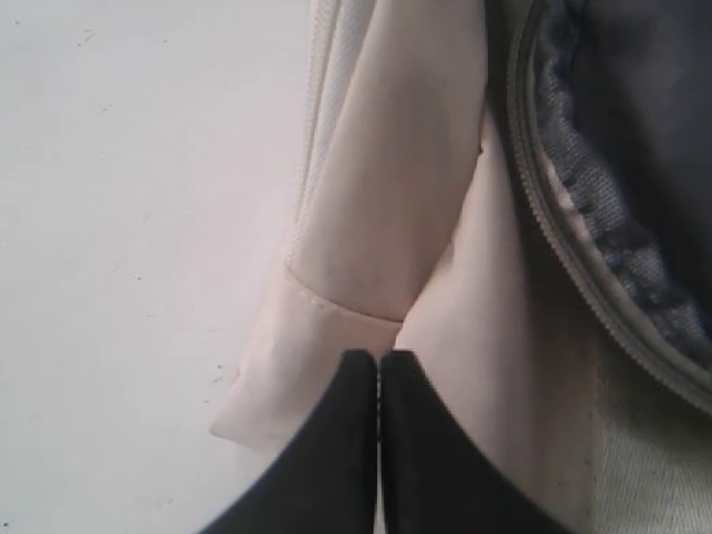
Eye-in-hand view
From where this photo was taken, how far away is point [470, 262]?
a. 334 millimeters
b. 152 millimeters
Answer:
b
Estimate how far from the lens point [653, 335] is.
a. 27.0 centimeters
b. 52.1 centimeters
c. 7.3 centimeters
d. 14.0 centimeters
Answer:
d
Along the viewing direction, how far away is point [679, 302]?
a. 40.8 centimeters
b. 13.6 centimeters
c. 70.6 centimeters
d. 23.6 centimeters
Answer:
b
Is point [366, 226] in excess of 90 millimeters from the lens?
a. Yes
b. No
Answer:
a
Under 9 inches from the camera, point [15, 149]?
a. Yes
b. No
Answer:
b
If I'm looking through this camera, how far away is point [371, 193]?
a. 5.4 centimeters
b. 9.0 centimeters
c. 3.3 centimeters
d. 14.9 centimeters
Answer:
d
